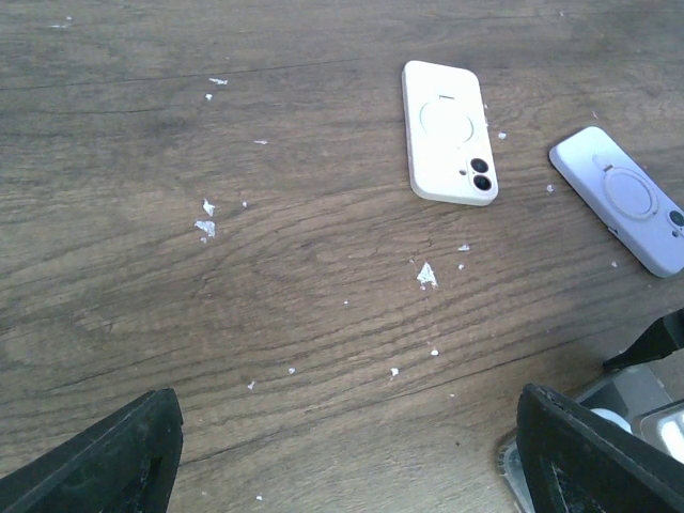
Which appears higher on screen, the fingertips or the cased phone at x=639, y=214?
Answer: the cased phone at x=639, y=214
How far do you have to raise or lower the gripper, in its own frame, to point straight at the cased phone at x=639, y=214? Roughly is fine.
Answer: down by 5 cm
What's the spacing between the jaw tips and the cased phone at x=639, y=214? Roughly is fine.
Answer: around 39 cm
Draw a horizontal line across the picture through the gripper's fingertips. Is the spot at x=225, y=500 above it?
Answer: no
